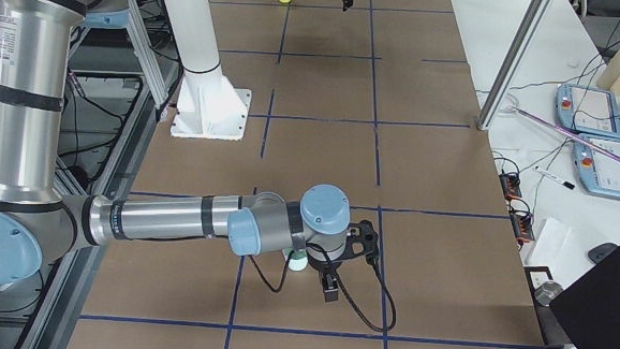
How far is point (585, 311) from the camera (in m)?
0.89
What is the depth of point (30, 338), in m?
1.73
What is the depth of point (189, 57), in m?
1.24
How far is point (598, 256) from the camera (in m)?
1.22
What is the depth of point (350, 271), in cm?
111.0
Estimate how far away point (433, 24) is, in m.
1.86
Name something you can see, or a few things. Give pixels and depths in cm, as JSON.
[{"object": "black laptop", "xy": [603, 318], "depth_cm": 84.1}, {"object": "small metal cup", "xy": [546, 292], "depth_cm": 108.8}, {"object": "black computer mouse", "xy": [599, 252], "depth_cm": 121.6}, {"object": "aluminium frame post", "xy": [519, 56], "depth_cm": 118.3}]
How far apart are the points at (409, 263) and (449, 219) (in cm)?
21.4
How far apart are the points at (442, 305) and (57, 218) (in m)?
0.90
